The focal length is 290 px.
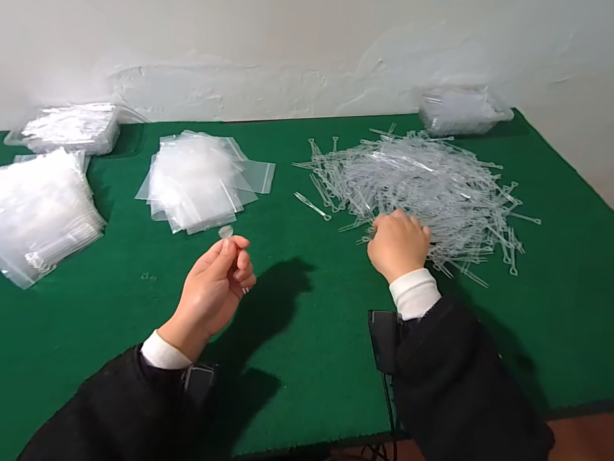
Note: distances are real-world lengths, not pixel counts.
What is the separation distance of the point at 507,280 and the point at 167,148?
0.620 meters

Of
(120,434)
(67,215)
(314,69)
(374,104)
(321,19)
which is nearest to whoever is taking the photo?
(120,434)

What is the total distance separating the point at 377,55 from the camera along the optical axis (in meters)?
0.582

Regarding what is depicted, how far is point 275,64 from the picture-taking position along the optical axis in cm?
57.4

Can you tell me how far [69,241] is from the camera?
440 mm

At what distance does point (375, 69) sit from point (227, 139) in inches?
13.49

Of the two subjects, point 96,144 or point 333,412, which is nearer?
point 333,412

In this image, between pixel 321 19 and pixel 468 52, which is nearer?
pixel 321 19

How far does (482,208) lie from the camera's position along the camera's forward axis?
50.4 centimetres

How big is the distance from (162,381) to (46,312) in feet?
0.927

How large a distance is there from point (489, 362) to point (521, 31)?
650mm

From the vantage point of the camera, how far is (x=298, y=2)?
52.2 centimetres

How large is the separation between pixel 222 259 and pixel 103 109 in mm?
503

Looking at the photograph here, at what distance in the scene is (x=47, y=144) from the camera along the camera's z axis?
0.530 meters

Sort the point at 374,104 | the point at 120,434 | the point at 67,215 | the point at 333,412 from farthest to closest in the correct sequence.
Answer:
the point at 374,104, the point at 67,215, the point at 333,412, the point at 120,434

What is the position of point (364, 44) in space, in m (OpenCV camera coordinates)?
(0.113, -0.366, 0.564)

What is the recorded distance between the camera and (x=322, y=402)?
336 mm

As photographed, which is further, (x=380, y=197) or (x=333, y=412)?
(x=380, y=197)

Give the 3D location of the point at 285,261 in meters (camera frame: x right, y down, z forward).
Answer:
(-0.034, 0.048, 0.445)

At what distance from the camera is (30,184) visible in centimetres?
45.6

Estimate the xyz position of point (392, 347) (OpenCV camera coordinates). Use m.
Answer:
(0.099, 0.135, 0.329)

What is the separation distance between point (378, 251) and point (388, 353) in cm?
12.6

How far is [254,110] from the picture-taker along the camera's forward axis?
651 millimetres
